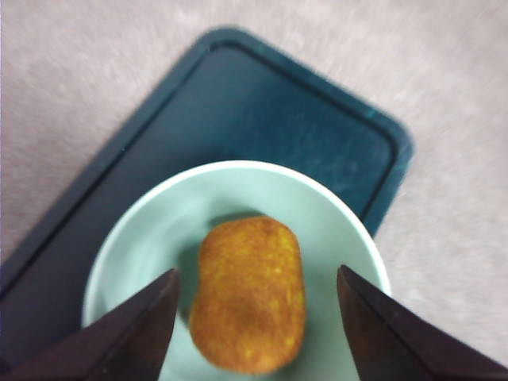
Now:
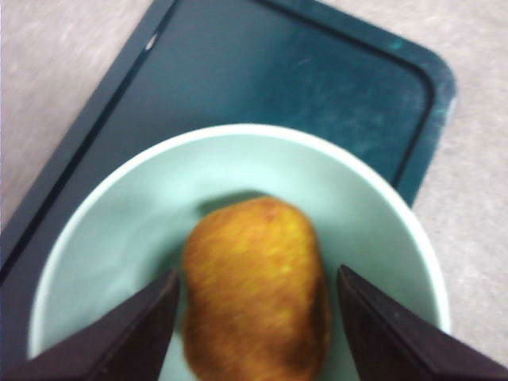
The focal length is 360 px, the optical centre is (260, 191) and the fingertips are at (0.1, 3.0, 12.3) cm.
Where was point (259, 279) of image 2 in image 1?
[257, 276]
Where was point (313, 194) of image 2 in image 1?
[300, 218]
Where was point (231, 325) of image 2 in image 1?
[233, 308]
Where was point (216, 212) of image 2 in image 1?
[225, 224]
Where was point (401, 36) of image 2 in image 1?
[375, 106]
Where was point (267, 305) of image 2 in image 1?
[262, 295]
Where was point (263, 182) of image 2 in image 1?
[261, 205]
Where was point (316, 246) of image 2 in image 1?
[300, 256]
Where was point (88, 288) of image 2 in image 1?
[124, 272]
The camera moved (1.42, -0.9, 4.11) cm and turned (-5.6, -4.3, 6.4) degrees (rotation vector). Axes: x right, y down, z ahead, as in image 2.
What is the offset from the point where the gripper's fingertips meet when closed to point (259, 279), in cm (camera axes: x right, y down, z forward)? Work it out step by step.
Match in image 1: (257, 276)
Lens distortion: small
With the camera's turn undone = (257, 276) rotated by (5.6, 4.3, -6.4) degrees = (291, 238)
Parallax in y = 238 − 279 = -41 px
Pixels from centre = 238 − 191 = 47 px
Depth = (focal length × move down − pixels from centre × move ahead) / parallax = (360 × (-0.9) − 47 × 4.11) / (-41) = (-324 − 193.17) / (-41) = -517.17 / (-41) = 12.6 cm
Right of the camera = (x − centre x) × depth / focal length = (259 − 260) × 12.6 / 360 = 0.0 cm
Down from the camera = (y − centre y) × depth / focal length = (279 − 191) × 12.6 / 360 = 3.1 cm
From the fingertips = (right, down, depth) − fingertips = (0.0, 3.1, 12.6) − (0.1, 3.0, 12.3) = (-0.1, 0.1, 0.3) cm
Is that point where the fingertips would close? yes
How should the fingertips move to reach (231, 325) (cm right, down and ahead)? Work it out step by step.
Match in image 1: (233, 308)
Lens distortion: small
With the camera's turn undone = (233, 308) rotated by (5.6, 4.3, -6.4) degrees = (271, 271)
Parallax in y = 271 − 325 = -54 px
Pixels from centre = 271 − 191 = 80 px
Depth = (focal length × move down − pixels from centre × move ahead) / parallax = (360 × (-0.9) − 80 × 4.11) / (-54) = (-324 − 328.8) / (-54) = -652.8 / (-54) = 12.1 cm
Right of the camera = (x − centre x) × depth / focal length = (231 − 260) × 12.1 / 360 = -1.0 cm
Down from the camera = (y − centre y) × depth / focal length = (325 − 191) × 12.1 / 360 = 4.5 cm
From the fingertips = (right, down, depth) − fingertips = (-1.0, 4.5, 12.1) − (0.1, 3.0, 12.3) = (-1.1, 1.5, -0.2) cm
Is that point where the fingertips would close? maybe
